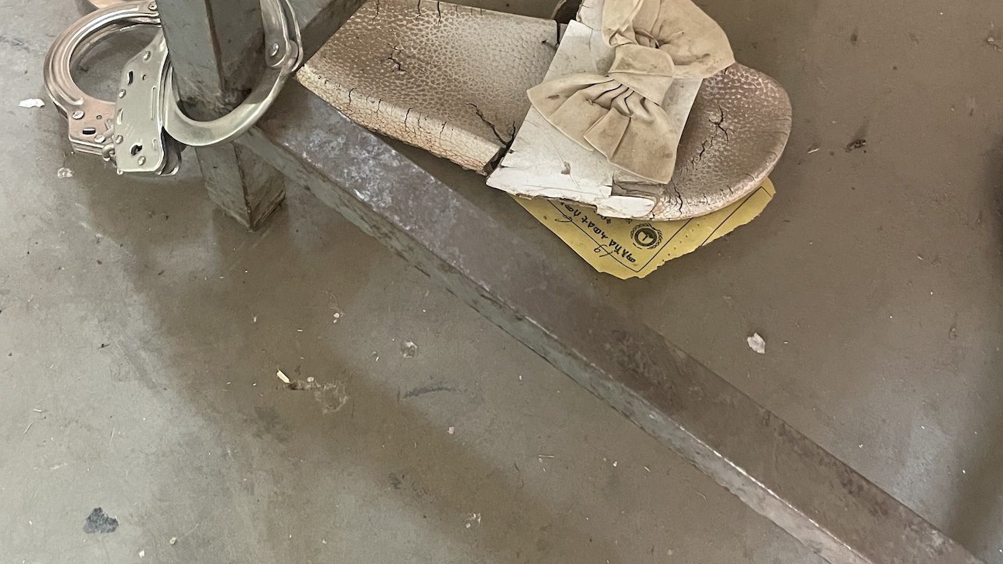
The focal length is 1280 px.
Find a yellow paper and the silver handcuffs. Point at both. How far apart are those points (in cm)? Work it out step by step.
Yellow paper: pixel (639, 234), depth ≈ 64.9 cm
Silver handcuffs: pixel (149, 76), depth ≈ 56.1 cm
Gap across the image ≈ 23.4 cm
Depth gap = 64.9 − 56.1 = 8.8 cm
Straight-line distance = √(gap across the image² + depth gap²) = √(23.4² + 8.8²) = 25.0 cm
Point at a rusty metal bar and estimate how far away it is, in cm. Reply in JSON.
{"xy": [667, 397], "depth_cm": 48.6}
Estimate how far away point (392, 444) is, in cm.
59.4
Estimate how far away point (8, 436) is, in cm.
57.0
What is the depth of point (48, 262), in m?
0.606
